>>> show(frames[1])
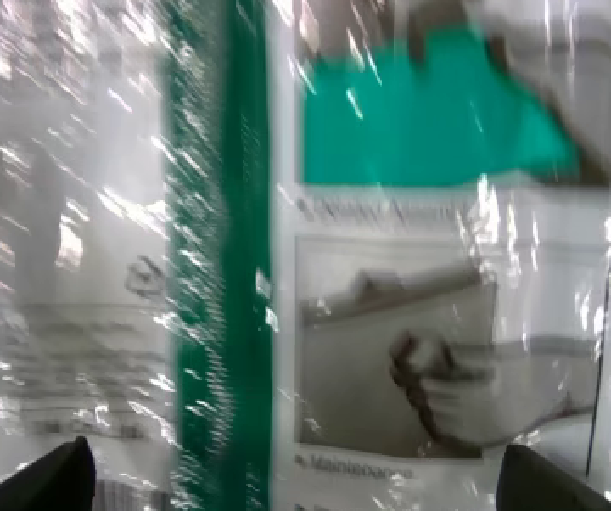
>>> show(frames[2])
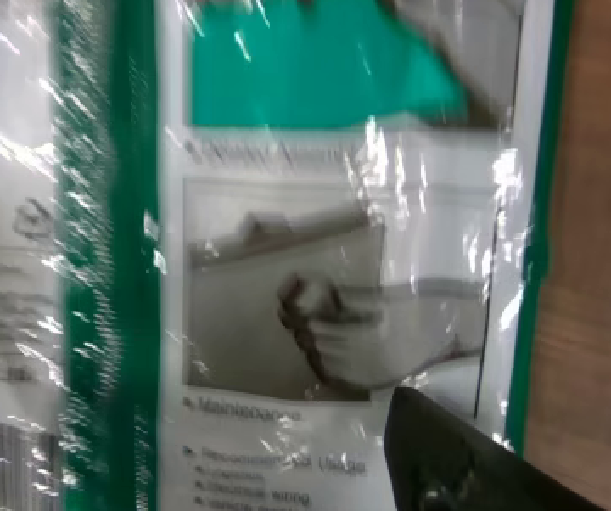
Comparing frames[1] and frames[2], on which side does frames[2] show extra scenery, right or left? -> Right
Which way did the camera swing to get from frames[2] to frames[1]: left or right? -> Left
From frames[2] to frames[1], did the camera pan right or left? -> Left
